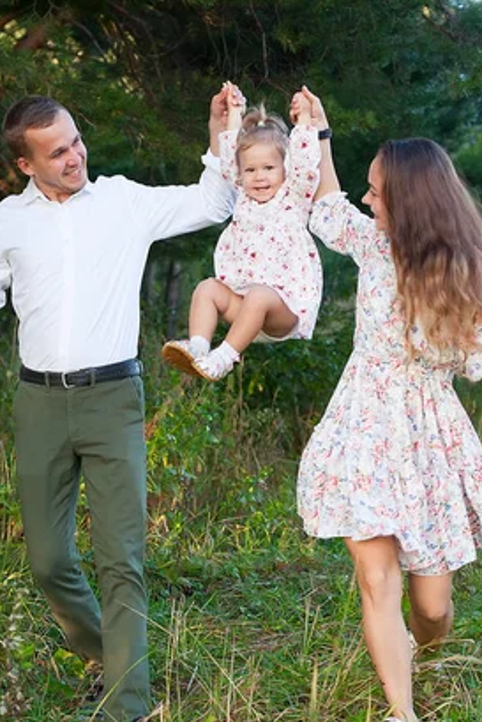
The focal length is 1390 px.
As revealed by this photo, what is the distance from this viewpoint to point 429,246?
427 centimetres

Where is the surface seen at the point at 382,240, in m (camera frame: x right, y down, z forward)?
(0.45, -0.38, 4.44)

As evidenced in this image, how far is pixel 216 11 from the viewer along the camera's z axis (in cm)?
835

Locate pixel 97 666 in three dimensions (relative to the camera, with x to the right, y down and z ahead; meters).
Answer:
(-0.54, 1.16, 5.29)

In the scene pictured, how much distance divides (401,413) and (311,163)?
926 mm

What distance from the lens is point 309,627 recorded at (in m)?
5.54

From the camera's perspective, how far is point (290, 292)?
5018mm

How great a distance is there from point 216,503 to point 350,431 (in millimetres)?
3284

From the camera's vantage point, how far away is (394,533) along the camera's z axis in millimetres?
4245

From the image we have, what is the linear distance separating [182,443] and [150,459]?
0.63 feet

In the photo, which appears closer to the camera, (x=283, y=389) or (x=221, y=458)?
(x=221, y=458)

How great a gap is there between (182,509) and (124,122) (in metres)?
2.21

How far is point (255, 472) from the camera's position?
8160 millimetres

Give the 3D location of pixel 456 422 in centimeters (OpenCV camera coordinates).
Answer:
(69, 20, 444)

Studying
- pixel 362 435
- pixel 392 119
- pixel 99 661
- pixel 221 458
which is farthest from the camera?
pixel 392 119

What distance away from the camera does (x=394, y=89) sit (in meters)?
9.55

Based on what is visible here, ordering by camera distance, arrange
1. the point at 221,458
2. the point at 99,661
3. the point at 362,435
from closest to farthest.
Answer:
the point at 362,435
the point at 99,661
the point at 221,458

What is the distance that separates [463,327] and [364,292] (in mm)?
356

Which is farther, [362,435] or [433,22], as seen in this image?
[433,22]

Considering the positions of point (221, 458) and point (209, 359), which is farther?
point (221, 458)

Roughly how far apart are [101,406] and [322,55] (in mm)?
4318

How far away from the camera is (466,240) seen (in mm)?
4330

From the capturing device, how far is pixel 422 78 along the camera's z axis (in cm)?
1009
